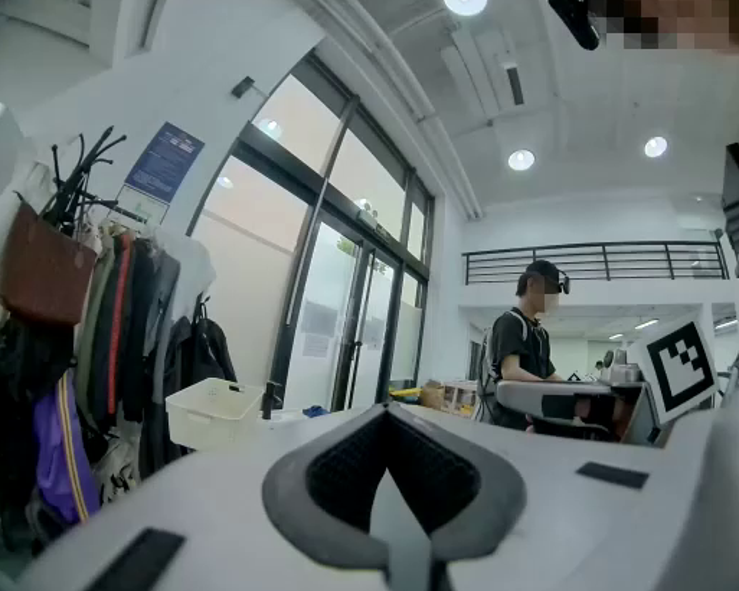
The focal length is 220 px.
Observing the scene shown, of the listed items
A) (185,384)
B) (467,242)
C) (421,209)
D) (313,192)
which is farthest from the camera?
(467,242)

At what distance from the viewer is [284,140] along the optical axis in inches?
71.38

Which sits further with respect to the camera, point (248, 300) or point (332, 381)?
point (332, 381)

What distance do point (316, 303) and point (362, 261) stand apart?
0.819 m

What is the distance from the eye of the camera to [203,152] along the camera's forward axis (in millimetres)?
1034

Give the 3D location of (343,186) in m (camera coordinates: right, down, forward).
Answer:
(-0.316, -1.295, 2.437)

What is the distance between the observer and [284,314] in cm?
181.7

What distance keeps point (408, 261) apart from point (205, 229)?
8.963ft

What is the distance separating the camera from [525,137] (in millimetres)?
2993

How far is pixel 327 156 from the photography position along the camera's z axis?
222.8cm

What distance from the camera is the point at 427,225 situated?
14.018ft

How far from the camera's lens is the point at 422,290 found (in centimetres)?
395.7

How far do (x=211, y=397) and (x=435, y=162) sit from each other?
4695 mm

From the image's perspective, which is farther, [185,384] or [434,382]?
[434,382]

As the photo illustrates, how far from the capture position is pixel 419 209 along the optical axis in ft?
13.384

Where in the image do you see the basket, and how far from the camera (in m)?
(215, 410), 0.765 m

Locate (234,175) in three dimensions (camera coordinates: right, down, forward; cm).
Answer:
(-112.4, -99.2, 152.1)

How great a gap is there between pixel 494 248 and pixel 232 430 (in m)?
5.326
